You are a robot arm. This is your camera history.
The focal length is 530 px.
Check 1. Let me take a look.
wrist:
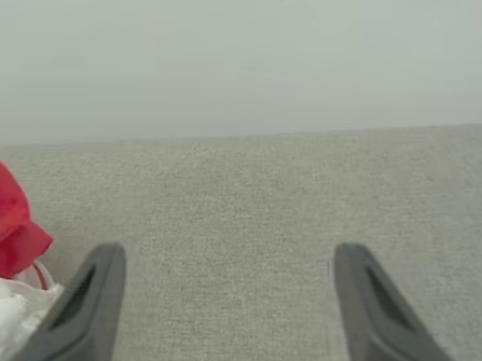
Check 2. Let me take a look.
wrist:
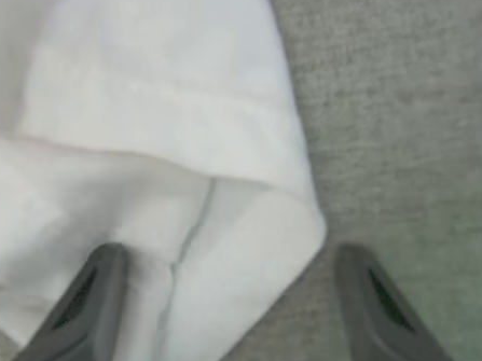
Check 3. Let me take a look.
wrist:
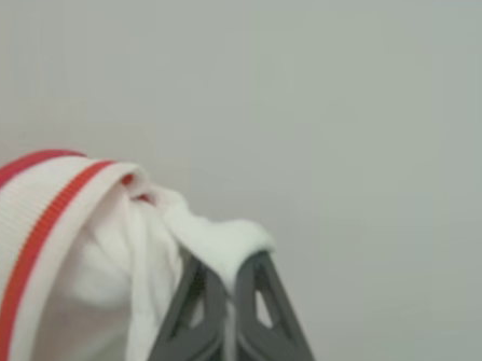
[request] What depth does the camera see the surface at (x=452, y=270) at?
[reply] About 35.0 centimetres from the camera.
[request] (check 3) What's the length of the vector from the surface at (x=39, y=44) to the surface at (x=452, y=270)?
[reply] Close to 29.6 centimetres.
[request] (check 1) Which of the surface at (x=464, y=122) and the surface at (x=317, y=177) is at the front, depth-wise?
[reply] The nearer one is the surface at (x=317, y=177).
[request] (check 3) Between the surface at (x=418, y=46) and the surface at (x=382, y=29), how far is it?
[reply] I'd say 2.3 centimetres.
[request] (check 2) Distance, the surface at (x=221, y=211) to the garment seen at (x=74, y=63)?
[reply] roughly 3.7 centimetres
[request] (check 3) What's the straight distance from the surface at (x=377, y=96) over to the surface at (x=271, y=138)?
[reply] Approximately 6.6 centimetres.
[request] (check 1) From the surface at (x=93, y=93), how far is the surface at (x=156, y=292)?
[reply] My estimate is 39.6 centimetres.
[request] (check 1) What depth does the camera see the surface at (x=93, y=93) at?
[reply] Roughly 62.2 centimetres from the viewpoint.
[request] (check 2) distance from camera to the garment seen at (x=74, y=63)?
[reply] Depth: 8.9 centimetres.
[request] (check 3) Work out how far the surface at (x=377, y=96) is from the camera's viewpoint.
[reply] 31.8 centimetres.
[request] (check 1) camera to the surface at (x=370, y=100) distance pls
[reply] Its depth is about 60.8 centimetres.
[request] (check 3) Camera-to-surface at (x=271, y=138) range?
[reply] Depth: 32.6 centimetres.
